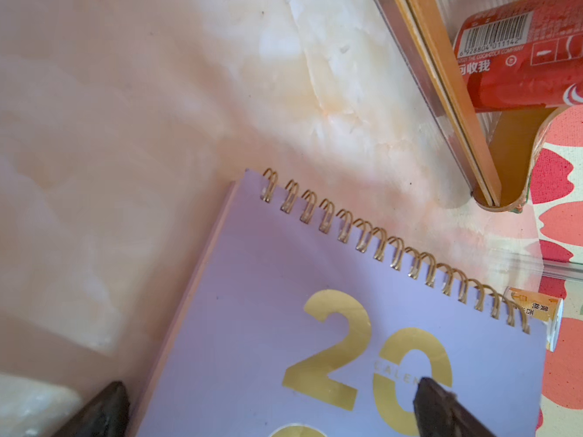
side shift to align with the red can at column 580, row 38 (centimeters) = right: 17.1
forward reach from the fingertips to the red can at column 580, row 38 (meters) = 0.125
